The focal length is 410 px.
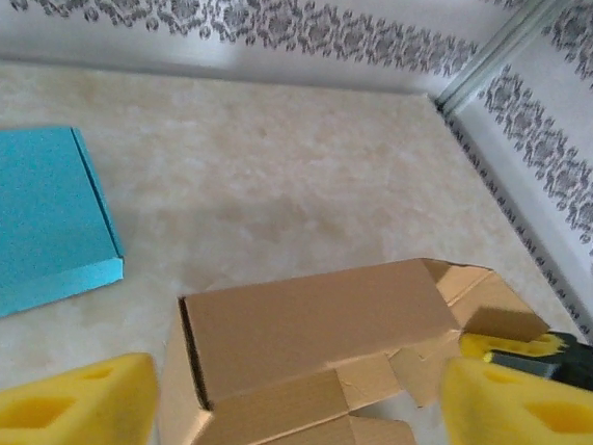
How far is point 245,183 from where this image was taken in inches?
17.11

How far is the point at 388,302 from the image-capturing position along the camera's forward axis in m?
0.224

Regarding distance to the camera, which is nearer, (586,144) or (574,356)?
(574,356)

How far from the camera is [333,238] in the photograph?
448mm

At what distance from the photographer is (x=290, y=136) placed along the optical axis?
0.505m

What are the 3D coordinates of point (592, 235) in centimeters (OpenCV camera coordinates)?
(44.3, 1.9, 60.5)

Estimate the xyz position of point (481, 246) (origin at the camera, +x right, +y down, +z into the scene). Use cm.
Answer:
(25.4, 3.3, 56.0)

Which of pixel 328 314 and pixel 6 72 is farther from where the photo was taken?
pixel 6 72

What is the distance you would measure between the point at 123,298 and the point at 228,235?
0.113 meters

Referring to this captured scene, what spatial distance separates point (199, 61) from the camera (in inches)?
19.64

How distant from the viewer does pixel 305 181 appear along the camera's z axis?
47.6cm

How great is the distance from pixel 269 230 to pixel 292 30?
0.269 m

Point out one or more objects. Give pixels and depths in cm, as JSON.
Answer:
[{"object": "blue box", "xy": [32, 218], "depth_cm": 28.9}]

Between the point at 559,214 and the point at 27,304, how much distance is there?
70.5 centimetres

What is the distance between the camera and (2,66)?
0.380 meters

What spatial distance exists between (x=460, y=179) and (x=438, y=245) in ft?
0.523

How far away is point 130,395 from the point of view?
81 mm
